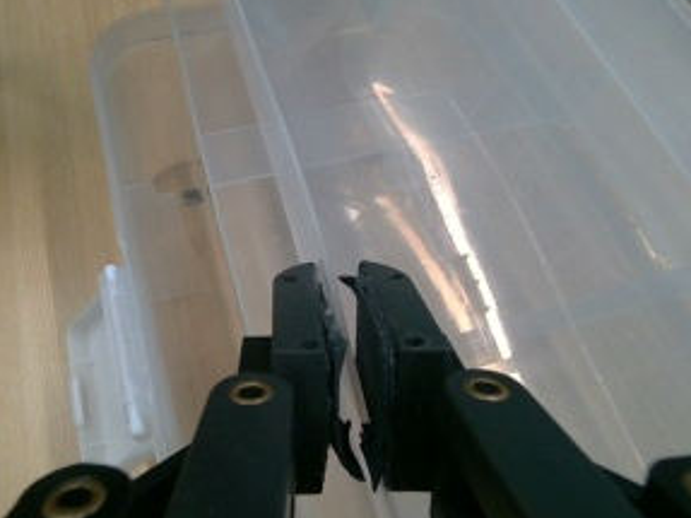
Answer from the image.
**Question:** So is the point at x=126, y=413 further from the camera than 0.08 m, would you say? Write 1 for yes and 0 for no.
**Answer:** 1

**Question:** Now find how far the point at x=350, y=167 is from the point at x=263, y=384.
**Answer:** 0.168 m

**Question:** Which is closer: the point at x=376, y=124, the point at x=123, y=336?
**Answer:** the point at x=123, y=336

